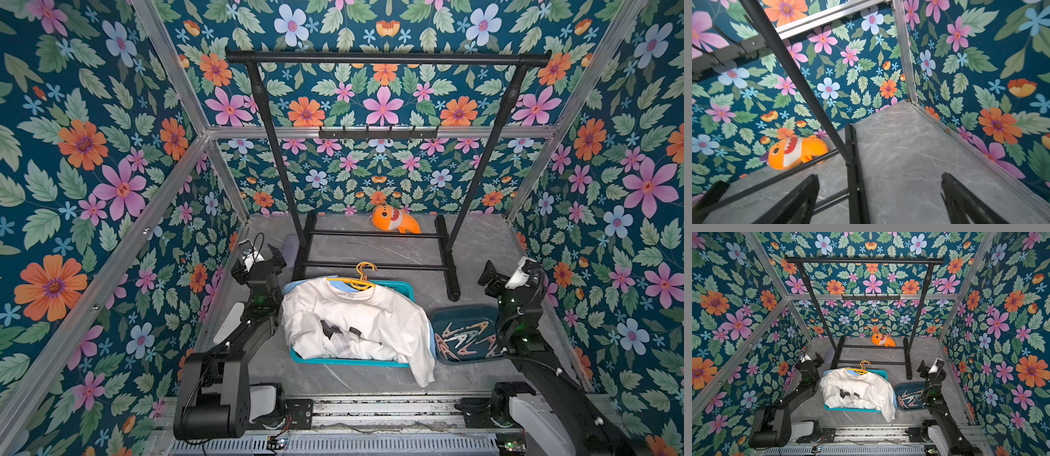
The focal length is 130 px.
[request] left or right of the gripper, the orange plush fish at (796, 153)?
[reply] Compared with the jaws, the orange plush fish at (796, 153) is off to the left.
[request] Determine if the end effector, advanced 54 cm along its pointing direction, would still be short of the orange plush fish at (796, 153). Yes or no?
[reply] no
